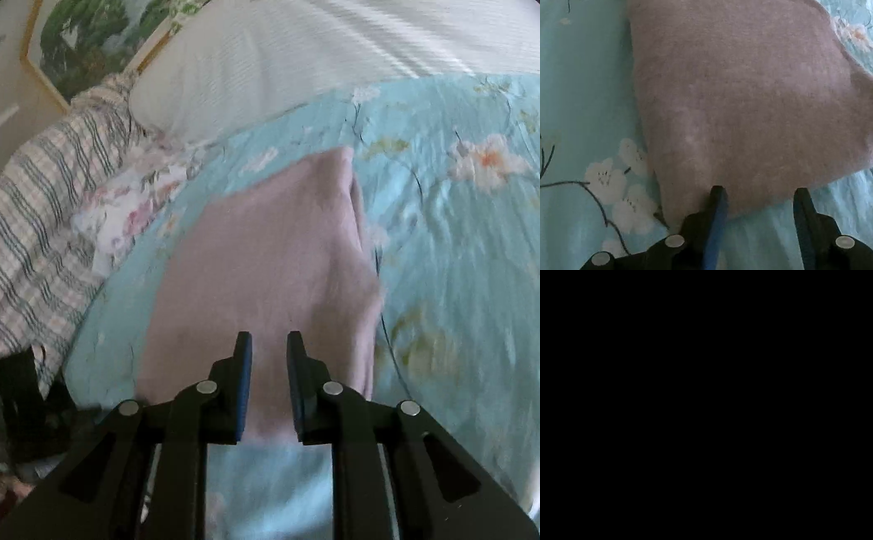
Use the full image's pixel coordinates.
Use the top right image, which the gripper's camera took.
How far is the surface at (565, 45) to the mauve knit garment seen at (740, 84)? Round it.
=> Roughly 0.15m in a straight line.
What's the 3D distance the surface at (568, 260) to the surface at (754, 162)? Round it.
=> It comes to 0.11m.
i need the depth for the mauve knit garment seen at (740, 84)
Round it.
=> About 0.14m from the camera.
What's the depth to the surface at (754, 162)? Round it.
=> I'd estimate 0.12m.
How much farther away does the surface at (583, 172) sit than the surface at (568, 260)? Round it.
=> About 0.03m further away.
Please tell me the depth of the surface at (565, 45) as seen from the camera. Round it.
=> 0.18m from the camera.
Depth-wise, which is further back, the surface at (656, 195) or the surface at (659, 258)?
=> That would be the surface at (656, 195).
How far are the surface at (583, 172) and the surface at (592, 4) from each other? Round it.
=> About 0.18m, straight-line.
